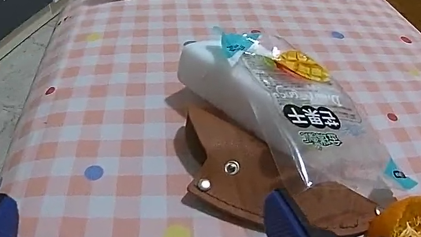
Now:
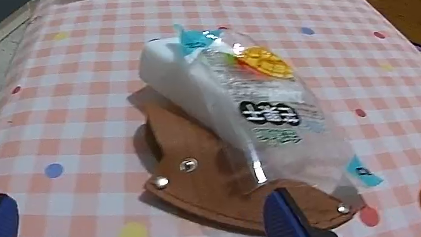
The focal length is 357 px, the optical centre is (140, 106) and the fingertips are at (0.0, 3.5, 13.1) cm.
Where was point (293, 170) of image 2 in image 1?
[335, 173]
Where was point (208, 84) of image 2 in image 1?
[251, 87]
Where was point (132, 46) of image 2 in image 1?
[166, 48]
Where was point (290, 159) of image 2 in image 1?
[332, 162]
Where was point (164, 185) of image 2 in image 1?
[207, 187]
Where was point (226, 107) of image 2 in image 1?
[271, 110]
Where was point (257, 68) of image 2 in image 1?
[296, 71]
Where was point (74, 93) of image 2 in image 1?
[110, 94]
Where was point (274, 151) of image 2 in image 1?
[317, 154]
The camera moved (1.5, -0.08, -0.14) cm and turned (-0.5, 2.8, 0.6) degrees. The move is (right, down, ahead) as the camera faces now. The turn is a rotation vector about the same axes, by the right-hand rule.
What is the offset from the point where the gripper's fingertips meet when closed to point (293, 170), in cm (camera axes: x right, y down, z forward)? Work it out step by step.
Match in image 1: (335, 173)
Lens distortion: too large to triangulate
Depth ≈ 16.2 cm
Right of the camera ≈ 7.5 cm
Down from the camera ≈ 3.2 cm
From the fingertips = (right, down, depth) - fingertips = (7.5, 3.2, 16.2) - (0.0, 3.5, 13.1) = (7.5, -0.3, 3.1) cm
If I closed now, would that point be between the fingertips? no
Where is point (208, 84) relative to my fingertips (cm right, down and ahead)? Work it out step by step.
Match in image 1: (251, 87)
Lens distortion: too large to triangulate
Depth ≈ 20.8 cm
Right of the camera = (x - centre x) * depth / focal length = (208 - 140) * 20.8 / 357 = 4.0 cm
Down from the camera = (y - centre y) * depth / focal length = (84 - 106) * 20.8 / 357 = -1.3 cm
From the fingertips = (right, down, depth) - fingertips = (4.0, -1.3, 20.8) - (0.0, 3.5, 13.1) = (4.0, -4.8, 7.7) cm
If I closed now, would that point be between the fingertips? no
